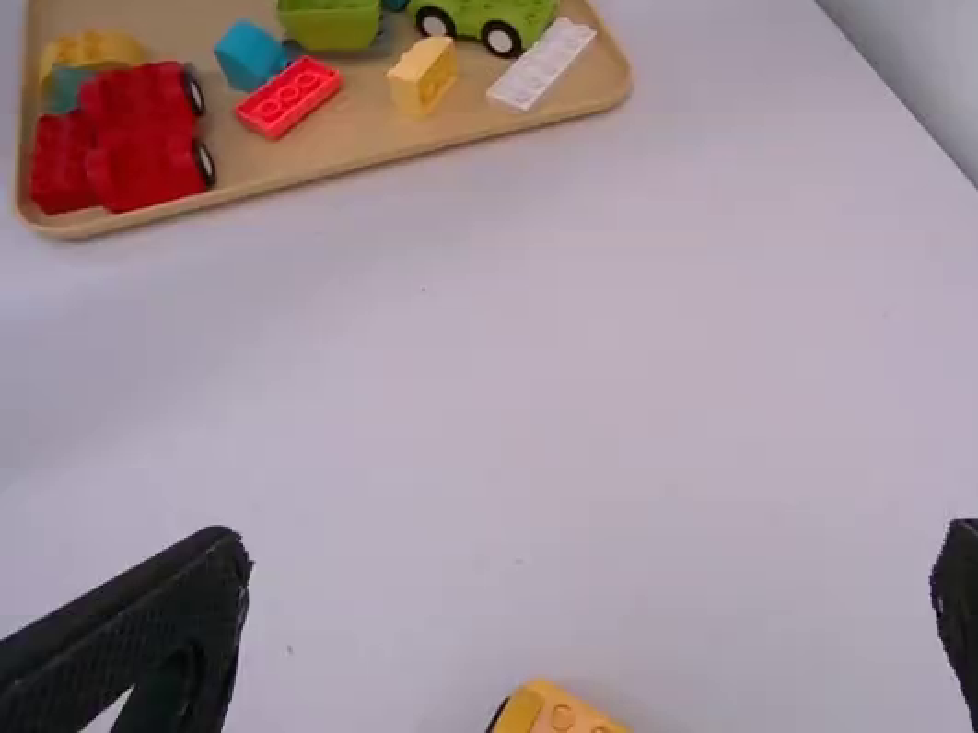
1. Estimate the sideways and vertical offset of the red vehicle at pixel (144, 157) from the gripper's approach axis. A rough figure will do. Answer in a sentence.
The gripper should go 25 cm left and 3 cm down.
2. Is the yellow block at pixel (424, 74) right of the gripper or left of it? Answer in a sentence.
I'd say left.
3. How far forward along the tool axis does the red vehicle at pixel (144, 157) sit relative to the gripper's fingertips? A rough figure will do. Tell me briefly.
The red vehicle at pixel (144, 157): 33 cm.
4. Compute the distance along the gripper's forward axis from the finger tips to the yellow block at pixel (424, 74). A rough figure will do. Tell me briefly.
The yellow block at pixel (424, 74): 40 cm.
